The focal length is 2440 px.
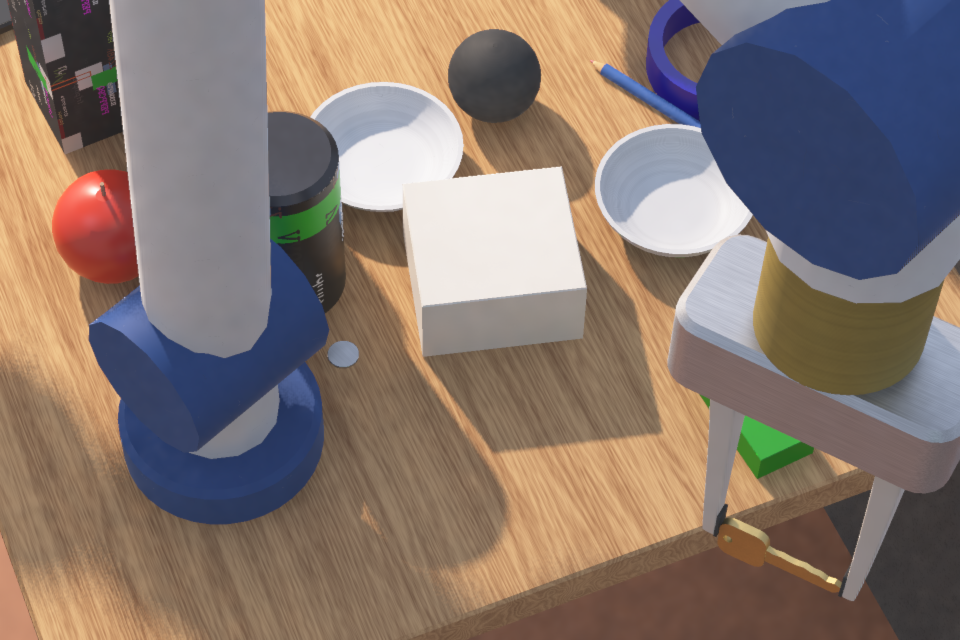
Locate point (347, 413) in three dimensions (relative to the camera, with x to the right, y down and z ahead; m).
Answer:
(-0.075, 0.053, 1.377)

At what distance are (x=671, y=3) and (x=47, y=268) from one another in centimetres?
41.8

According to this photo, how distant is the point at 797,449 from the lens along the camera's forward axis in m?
1.351

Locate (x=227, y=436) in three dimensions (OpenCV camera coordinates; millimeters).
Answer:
(-135, 62, 1302)

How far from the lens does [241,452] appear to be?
1319 mm

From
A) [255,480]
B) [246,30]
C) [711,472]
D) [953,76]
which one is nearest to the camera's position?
[953,76]

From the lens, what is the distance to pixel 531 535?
4.377 feet

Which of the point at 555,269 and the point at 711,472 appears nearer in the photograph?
the point at 711,472

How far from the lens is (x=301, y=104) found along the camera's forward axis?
59.13 inches

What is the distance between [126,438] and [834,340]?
2.004 ft

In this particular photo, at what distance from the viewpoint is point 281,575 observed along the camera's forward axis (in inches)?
51.91

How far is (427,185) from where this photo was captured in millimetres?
1403

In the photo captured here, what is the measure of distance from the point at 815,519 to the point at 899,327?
1510 mm

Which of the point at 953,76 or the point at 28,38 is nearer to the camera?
the point at 953,76

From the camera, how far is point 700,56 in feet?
5.010

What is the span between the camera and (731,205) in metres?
1.452

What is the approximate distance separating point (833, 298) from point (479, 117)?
27.71 inches
